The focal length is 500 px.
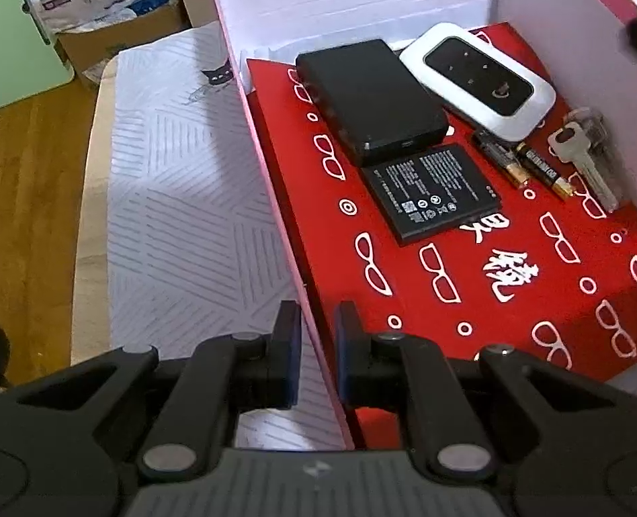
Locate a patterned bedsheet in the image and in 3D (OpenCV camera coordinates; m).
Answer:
(176, 184), at (-0.087, -0.044, 0.295)

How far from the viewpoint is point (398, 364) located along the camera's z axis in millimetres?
98

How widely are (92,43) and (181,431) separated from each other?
1352 mm

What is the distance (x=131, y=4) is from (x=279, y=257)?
1.138 m

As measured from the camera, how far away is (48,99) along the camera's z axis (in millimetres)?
1345

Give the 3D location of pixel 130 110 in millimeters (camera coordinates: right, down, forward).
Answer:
(-134, -102, 327)

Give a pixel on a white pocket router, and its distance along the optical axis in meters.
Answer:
(478, 77), 0.288 meters

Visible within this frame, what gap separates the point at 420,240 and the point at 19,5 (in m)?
1.389

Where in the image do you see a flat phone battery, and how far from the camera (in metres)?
[428, 193], 0.254 metres

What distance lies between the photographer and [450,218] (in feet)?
0.808

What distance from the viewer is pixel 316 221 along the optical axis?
9.51 inches

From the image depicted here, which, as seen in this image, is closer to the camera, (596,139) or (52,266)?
(596,139)

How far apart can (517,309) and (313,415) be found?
108 millimetres

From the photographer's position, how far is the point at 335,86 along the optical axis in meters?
0.282

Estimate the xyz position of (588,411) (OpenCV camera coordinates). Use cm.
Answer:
(4.1, 2.4, 6.6)

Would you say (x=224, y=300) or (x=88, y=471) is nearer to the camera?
(x=88, y=471)

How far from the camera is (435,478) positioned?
6.0cm

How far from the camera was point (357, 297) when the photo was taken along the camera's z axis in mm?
225

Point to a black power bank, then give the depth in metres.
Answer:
(371, 101), 0.276 metres

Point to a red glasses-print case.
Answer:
(539, 278)

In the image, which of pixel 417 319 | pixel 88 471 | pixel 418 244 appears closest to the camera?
pixel 88 471

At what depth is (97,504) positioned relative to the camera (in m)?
0.052
